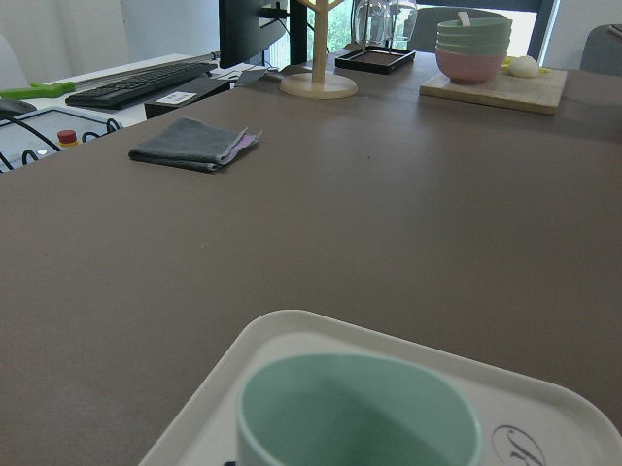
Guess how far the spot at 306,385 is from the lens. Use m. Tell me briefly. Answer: Roughly 0.167 m.
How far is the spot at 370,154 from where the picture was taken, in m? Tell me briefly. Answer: 0.575 m from the camera.
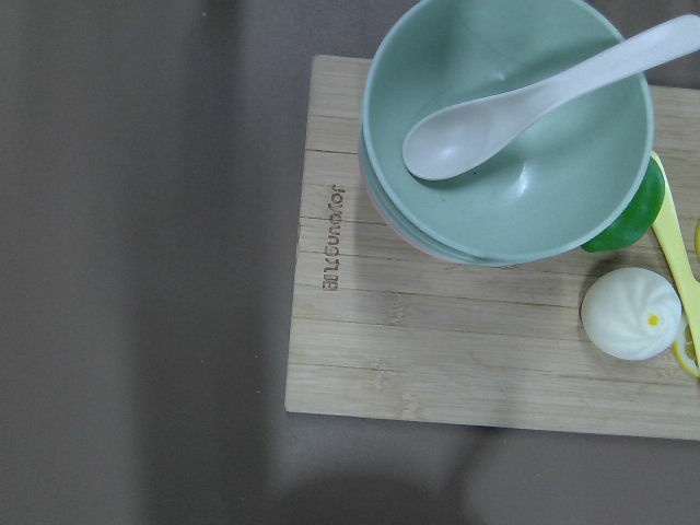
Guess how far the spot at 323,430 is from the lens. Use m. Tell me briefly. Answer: Roughly 0.350 m.
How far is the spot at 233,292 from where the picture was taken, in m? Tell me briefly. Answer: 0.347 m from the camera.
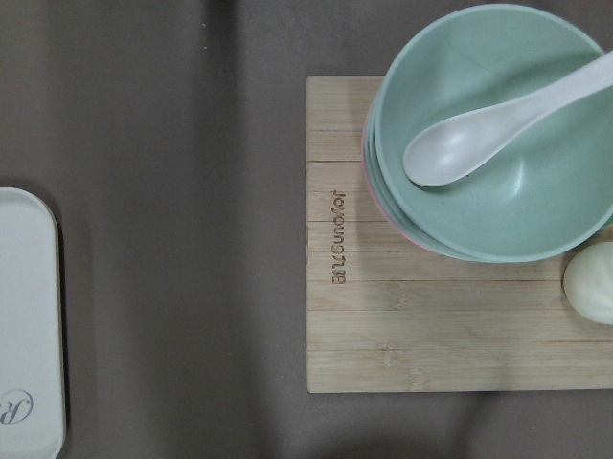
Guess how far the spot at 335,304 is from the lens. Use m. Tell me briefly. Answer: Roughly 0.332 m.
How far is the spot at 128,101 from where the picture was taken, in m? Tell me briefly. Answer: 0.338 m from the camera.
